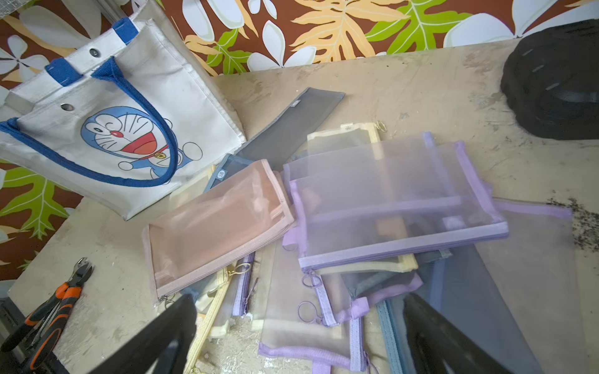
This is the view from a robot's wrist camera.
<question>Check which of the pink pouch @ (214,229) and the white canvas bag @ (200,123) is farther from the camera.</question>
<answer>The white canvas bag sits farther back.</answer>
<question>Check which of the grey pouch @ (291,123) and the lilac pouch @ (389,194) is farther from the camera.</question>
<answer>The grey pouch sits farther back.</answer>
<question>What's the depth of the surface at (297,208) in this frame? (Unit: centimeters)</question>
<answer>It's roughly 29 centimeters from the lens.</answer>
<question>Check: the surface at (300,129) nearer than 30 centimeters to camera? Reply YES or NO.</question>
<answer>NO</answer>
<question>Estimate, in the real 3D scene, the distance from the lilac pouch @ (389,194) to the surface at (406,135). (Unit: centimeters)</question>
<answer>Around 14 centimeters, point to point.</answer>
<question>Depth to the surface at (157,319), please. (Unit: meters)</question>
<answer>I'd estimate 0.08 meters.</answer>
